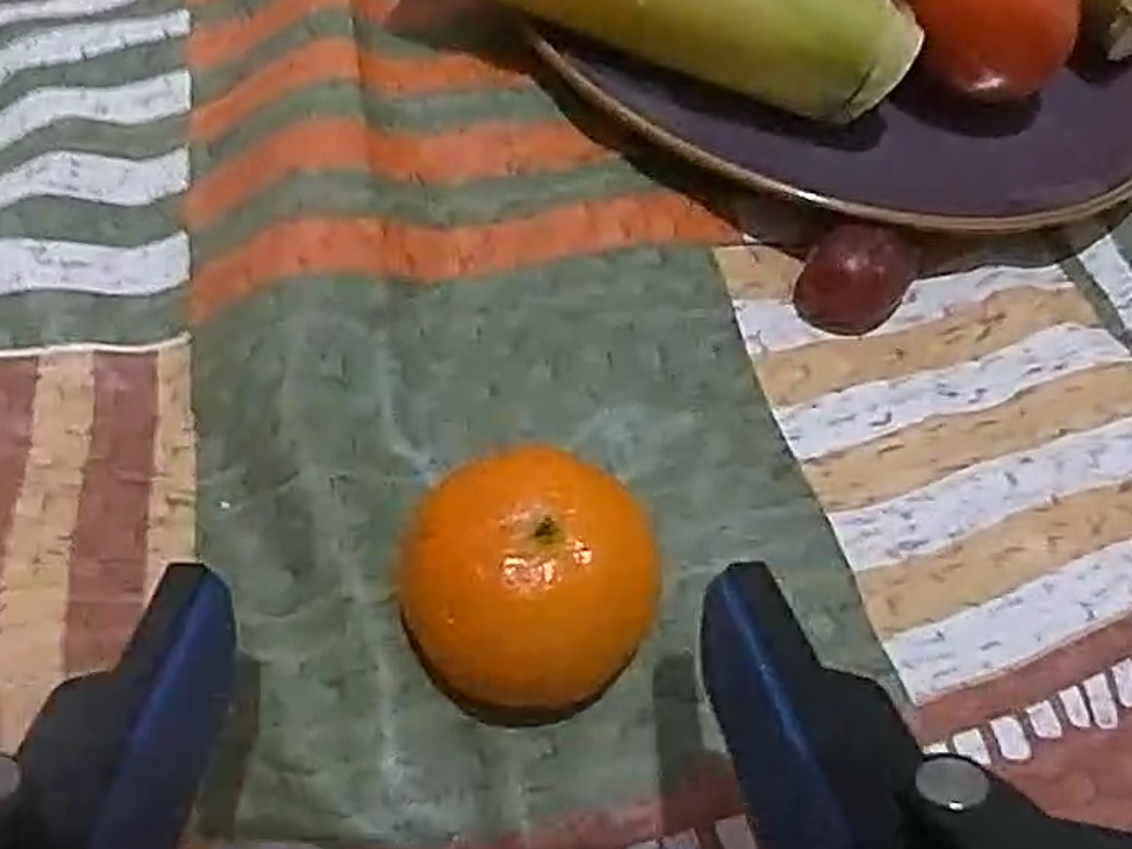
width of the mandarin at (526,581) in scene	3.7 centimeters
